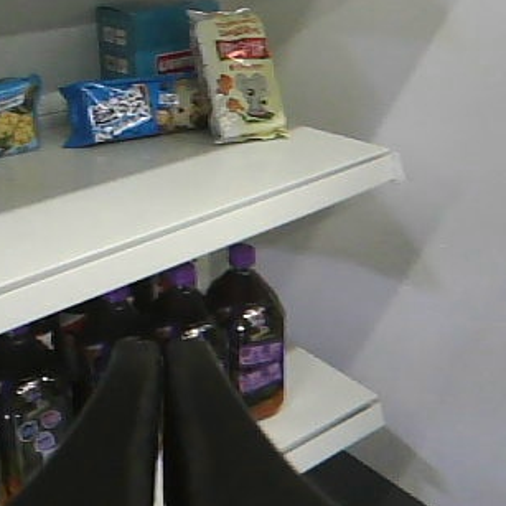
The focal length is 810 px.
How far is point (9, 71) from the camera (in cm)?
100.5
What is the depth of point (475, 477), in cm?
104.0
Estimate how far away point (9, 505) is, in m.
0.074
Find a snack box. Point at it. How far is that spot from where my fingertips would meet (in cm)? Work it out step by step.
Where the fingertips would meet: at (159, 401), depth ≈ 12.0 cm
Snack box: at (142, 37), depth ≈ 99.9 cm
Ahead = object depth − fingertip depth = 99.9 − 12.0 = 87.9 cm
Right of the fingertips ≈ -2.0 cm
Down from the fingertips ≈ -22.9 cm
Straight-line distance = √(ahead² + right² + down²) = √(87.9² + (-2.0)² + (-22.9)²) = 90.9 cm
